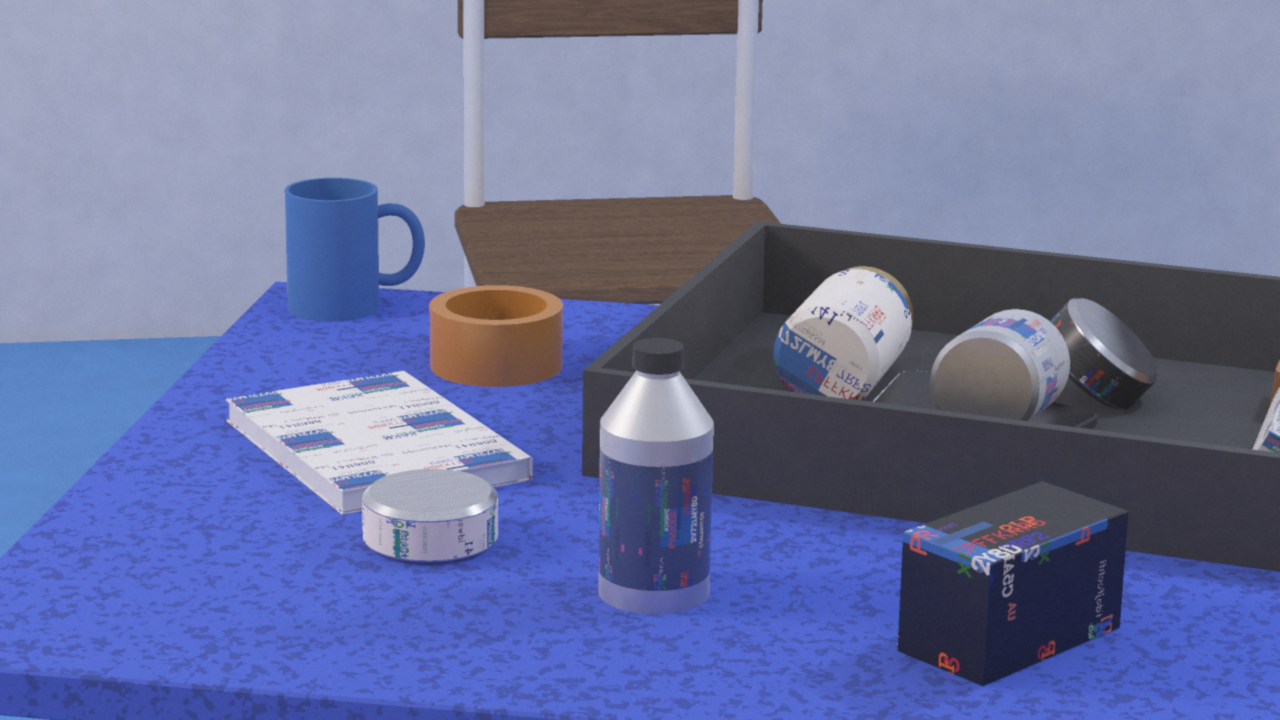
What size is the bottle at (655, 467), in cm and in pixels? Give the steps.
Physical size ≈ 16.4 cm
Opposite edges: (653, 613), (658, 338)
Size in the image = √((658 − 653)² + (613 − 338)²) = 275 px
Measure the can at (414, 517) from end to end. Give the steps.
Physical size ≈ 8.3 cm
Opposite edges: (363, 517), (497, 517)
Size in the image = 497 − 363 = 134 px
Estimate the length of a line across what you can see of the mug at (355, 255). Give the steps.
Physical size ≈ 11.6 cm
Opposite edges: (355, 179), (355, 319)
Size in the image = 319 − 179 = 140 px
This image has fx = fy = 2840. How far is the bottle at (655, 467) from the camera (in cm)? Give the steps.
Distance from the camera = focal length × physical size ÷ size in the image = 2840 × 16.4 ÷ 275 = 169.4 cm
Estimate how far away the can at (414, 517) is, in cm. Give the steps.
Distance from the camera = focal length × physical size ÷ size in the image = 2840 × 8.3 ÷ 134 = 175.9 cm
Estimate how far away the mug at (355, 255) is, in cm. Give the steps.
Distance from the camera = focal length × physical size ÷ size in the image = 2840 × 11.6 ÷ 140 = 235.3 cm
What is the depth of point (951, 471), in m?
1.823
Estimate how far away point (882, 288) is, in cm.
207.4
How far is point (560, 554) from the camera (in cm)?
178.0
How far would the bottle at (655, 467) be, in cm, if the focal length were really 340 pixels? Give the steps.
Distance from the camera = focal length × physical size ÷ size in the image = 340 × 16.4 ÷ 275 = 20.3 cm
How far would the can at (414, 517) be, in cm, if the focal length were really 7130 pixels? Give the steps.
Distance from the camera = focal length × physical size ÷ size in the image = 7130 × 8.3 ÷ 134 = 441.6 cm
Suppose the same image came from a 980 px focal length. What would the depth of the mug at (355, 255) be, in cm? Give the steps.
Distance from the camera = focal length × physical size ÷ size in the image = 980 × 11.6 ÷ 140 = 81.2 cm
